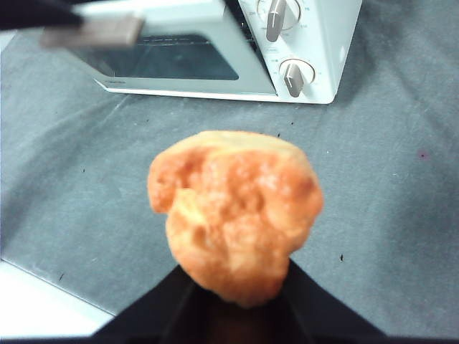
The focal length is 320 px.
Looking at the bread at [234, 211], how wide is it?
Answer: 4.5 cm
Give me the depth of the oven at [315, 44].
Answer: 29.1 cm
